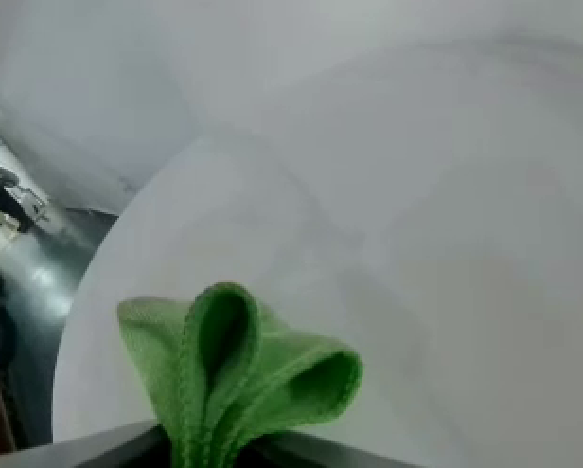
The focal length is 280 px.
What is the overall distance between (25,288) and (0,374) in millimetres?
913

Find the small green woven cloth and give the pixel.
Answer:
[229, 357]

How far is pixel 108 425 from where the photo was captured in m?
0.111

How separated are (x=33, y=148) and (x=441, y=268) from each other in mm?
2661

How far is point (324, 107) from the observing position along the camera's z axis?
311 millimetres

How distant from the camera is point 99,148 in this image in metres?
1.163

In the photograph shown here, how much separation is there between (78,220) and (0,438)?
6.607 ft

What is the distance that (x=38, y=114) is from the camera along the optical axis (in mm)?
1189

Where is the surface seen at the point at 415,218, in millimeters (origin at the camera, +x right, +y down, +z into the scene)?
(71, -10, 168)

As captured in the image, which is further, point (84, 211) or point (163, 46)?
point (84, 211)

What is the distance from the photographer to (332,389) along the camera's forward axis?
0.323ft

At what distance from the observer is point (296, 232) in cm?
18.6

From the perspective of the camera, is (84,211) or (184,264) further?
(84,211)

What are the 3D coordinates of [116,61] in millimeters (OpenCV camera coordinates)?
(-474, -536, 694)

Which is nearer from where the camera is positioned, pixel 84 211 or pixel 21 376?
pixel 21 376

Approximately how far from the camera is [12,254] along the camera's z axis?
220.4 cm

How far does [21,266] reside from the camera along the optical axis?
1.967 metres

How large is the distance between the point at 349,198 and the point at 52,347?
6.086ft
